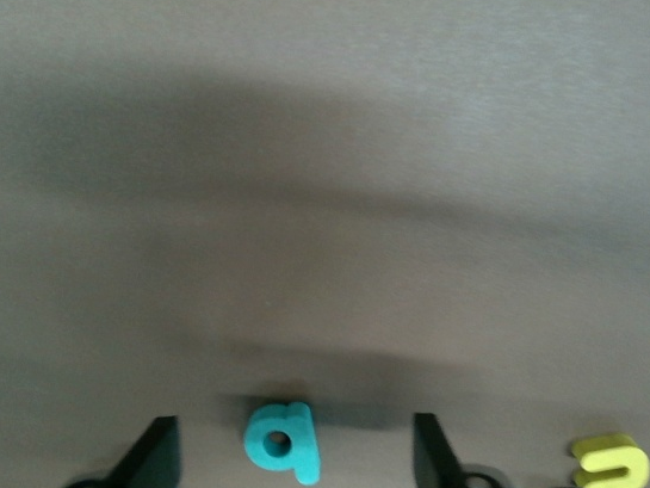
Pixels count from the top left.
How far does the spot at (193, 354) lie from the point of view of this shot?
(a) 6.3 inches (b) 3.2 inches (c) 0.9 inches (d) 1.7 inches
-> (a) 6.3 inches
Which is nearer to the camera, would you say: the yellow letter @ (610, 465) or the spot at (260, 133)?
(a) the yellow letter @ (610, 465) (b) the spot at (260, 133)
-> (b) the spot at (260, 133)
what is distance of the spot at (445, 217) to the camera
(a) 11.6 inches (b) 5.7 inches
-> (b) 5.7 inches
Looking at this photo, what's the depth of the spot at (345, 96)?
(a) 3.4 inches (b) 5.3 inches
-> (b) 5.3 inches
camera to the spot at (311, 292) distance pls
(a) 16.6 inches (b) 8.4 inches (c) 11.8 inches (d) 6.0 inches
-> (d) 6.0 inches
